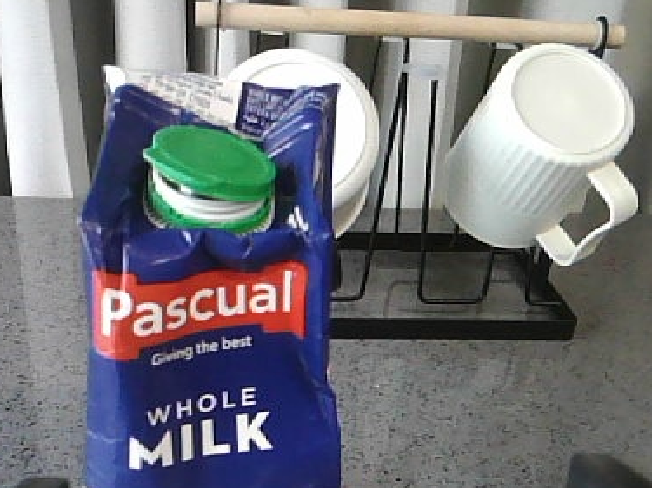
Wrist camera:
width of the cup near (552, 122) in scene = 97 mm
the cup near (552, 122) depth = 433 mm
